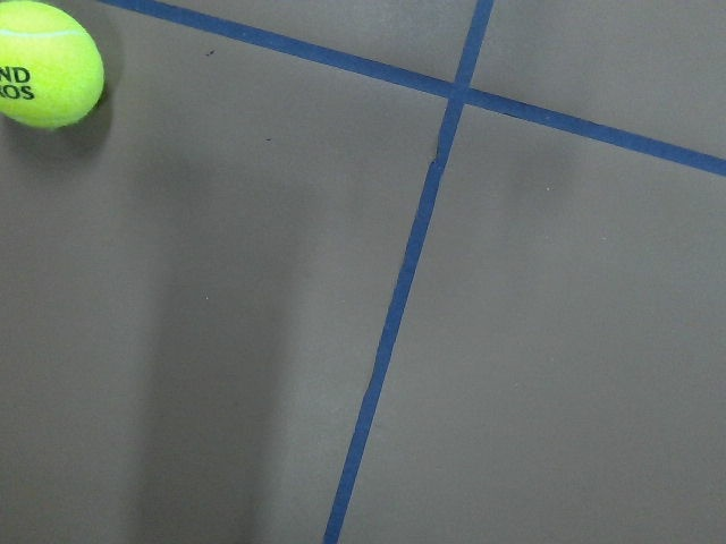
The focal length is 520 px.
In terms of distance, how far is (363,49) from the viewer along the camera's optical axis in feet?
1.091

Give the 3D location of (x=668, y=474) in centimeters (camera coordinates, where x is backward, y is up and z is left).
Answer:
(-35.6, -13.9, -20.7)

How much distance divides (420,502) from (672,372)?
0.625ft

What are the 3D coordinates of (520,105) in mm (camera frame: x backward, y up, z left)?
(-334, 105, -99)

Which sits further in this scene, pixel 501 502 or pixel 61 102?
pixel 501 502

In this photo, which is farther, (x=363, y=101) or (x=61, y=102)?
(x=363, y=101)

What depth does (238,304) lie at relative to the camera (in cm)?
34.8

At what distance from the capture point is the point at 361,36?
0.332 meters

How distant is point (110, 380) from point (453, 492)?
0.244 metres

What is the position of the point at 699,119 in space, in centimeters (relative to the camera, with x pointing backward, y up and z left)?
(-33.4, 9.7, -21.4)

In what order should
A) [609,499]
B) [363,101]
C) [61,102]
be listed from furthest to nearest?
[609,499] → [363,101] → [61,102]

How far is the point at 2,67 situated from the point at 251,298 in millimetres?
185

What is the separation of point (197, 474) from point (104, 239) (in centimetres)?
17.0

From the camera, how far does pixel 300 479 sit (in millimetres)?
358

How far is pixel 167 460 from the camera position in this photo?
1.175 ft

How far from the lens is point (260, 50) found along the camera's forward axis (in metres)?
0.333

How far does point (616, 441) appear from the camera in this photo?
354 mm

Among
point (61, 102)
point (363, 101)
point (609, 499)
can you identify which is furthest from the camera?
point (609, 499)

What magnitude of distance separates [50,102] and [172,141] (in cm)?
7.1

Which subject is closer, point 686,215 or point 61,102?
point 61,102

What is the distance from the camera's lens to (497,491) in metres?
0.358

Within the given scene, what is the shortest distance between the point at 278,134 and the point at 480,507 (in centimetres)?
28.5

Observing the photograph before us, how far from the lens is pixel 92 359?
35.2 centimetres
